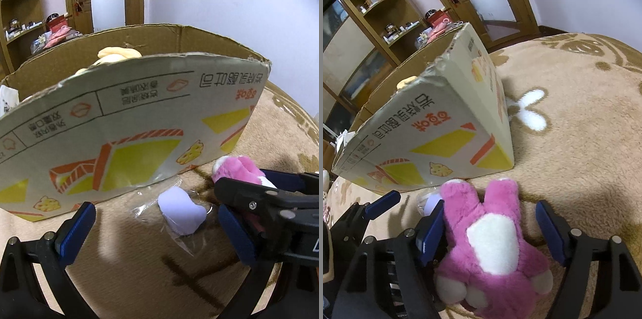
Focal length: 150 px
distance camera to the spot at (x=536, y=106): 0.157 metres
line length the beige rug at (x=592, y=137) to the pink plush toy at (x=490, y=235): 0.119 metres
the pink plush toy at (x=490, y=235) depth value: 0.085 metres
